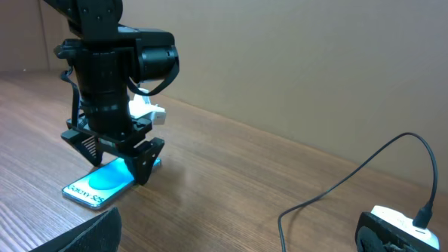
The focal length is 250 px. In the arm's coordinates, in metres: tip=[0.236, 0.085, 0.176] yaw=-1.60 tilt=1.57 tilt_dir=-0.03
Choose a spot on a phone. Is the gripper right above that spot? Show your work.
Phone: at (96, 188)
Where the gripper would land: below the picture
Offset right in the picture ≈ -0.180 m
Offset up in the picture ≈ 0.215 m
Picture right, in the arm's axes = (cos(yaw), sin(yaw)) = (cos(-1.60), sin(-1.60)) = (-0.029, -1.000)
Picture up, in the arm's axes = (-sin(yaw), cos(yaw)) = (1.000, -0.029)
Move = offset right × picture right + offset up × picture up = -0.180 × (-0.029, -1.000) + 0.215 × (1.000, -0.029) = (0.220, 0.174) m
Target = tip + move = (0.236, 0.085) + (0.220, 0.174) = (0.456, 0.259) m
Distance to move = √(0.220² + 0.174²) = 0.280 m
Lined up (within 0.02 m)? 0.280 ≥ 0.02, so no
